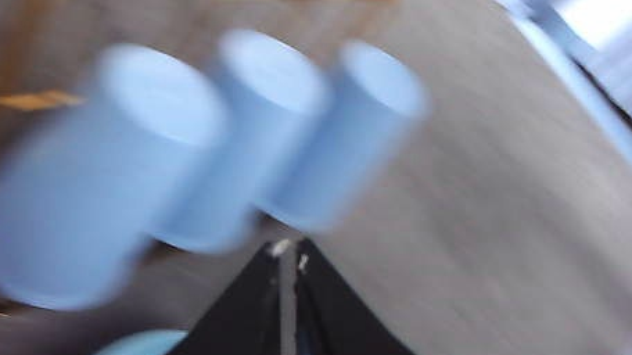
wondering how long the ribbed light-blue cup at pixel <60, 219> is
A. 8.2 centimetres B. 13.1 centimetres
B.
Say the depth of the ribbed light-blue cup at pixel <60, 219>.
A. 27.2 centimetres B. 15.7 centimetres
A.
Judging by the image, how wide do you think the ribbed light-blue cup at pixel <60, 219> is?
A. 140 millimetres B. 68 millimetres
B.
